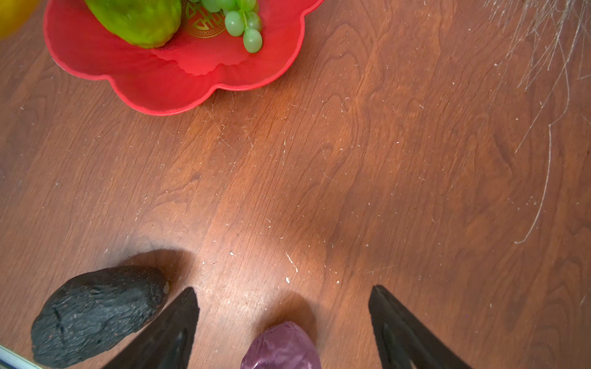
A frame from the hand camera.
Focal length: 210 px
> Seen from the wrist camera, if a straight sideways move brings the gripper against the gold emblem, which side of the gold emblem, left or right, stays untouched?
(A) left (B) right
(A)
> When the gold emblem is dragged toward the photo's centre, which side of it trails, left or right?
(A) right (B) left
(B)
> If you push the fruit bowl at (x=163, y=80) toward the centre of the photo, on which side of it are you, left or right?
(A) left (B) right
(A)
